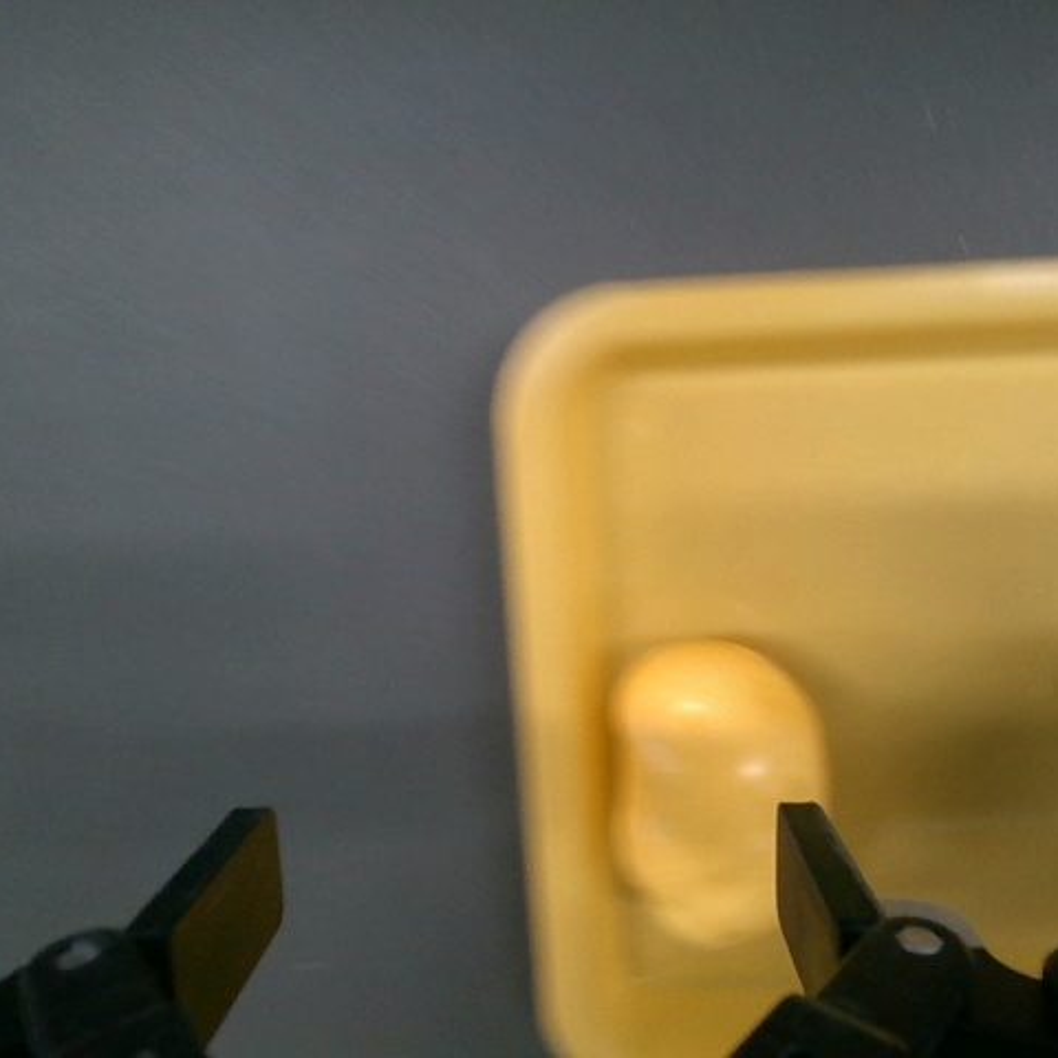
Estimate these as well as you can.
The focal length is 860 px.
Does this frame include the potato? Return a boolean.
True
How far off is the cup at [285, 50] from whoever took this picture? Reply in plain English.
I can't tell, because I don't see any cup.
